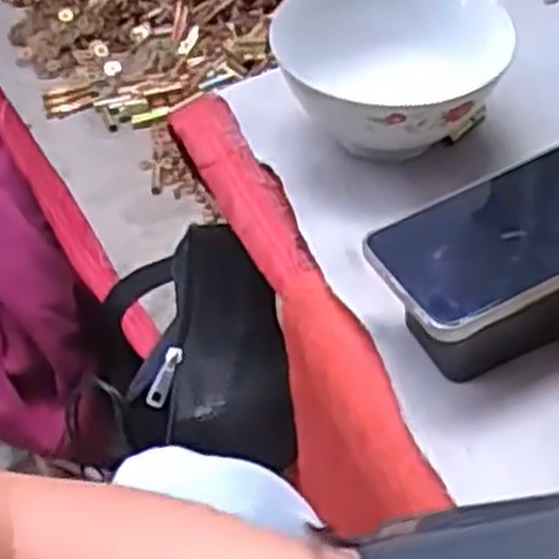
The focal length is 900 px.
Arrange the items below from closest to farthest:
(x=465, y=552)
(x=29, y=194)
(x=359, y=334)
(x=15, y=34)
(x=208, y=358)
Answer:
(x=465, y=552) < (x=359, y=334) < (x=208, y=358) < (x=29, y=194) < (x=15, y=34)

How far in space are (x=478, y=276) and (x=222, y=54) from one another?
66.3 centimetres

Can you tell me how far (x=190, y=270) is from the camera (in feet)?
2.338

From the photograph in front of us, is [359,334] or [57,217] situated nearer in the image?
[359,334]

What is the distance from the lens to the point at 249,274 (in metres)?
0.730

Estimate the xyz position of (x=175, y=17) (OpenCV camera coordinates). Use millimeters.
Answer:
(-125, -316, 1084)

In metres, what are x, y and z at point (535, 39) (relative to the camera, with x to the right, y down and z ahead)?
(0.187, -0.176, 0.653)

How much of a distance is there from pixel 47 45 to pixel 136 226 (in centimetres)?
35.5

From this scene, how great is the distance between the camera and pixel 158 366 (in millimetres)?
634

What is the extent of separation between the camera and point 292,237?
0.531 meters

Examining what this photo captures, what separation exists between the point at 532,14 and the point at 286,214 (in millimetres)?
285

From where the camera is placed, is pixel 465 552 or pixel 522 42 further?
pixel 522 42

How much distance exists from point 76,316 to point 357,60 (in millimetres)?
536

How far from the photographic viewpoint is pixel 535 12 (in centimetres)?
68.2

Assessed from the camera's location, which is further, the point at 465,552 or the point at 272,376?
the point at 272,376

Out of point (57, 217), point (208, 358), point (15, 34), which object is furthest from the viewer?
point (15, 34)

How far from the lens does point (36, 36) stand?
3.608ft

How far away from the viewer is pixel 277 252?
1.733 feet

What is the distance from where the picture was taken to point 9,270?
1010 mm

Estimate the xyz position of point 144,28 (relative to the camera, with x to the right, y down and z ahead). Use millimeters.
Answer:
(-163, -305, 1088)

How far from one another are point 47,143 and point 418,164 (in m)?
0.511

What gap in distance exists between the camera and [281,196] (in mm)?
549

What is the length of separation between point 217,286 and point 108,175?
0.258m
